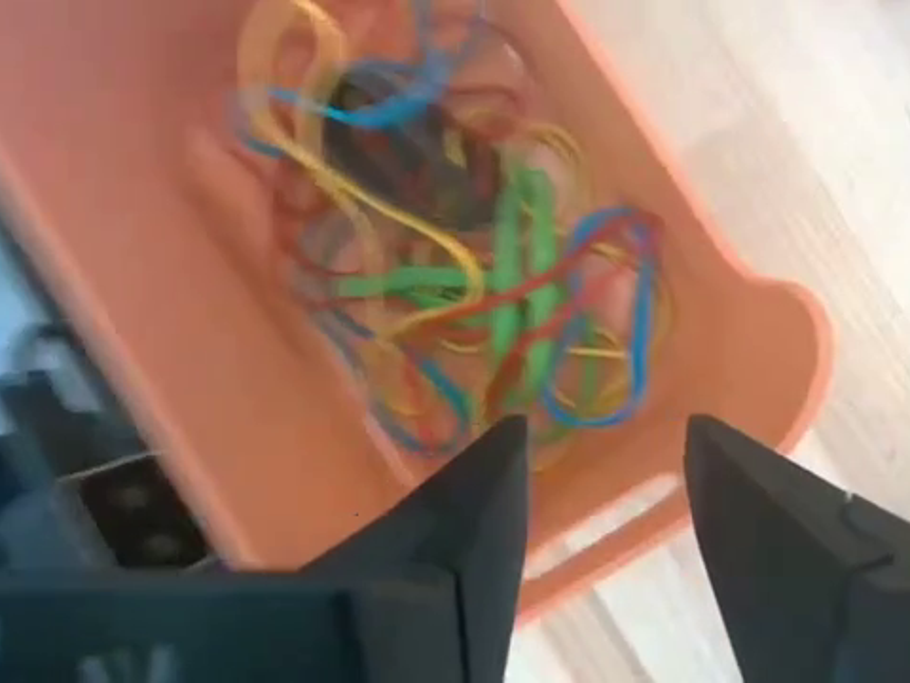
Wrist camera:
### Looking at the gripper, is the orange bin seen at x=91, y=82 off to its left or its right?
Left, that's it.

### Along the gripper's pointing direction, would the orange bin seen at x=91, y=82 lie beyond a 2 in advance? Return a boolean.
True

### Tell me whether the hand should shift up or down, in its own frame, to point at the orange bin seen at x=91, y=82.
You'd move up.

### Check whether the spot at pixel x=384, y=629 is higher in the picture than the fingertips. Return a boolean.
False.

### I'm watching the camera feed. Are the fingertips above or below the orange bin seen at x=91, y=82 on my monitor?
The fingertips appear below the orange bin seen at x=91, y=82 in the 2D image.

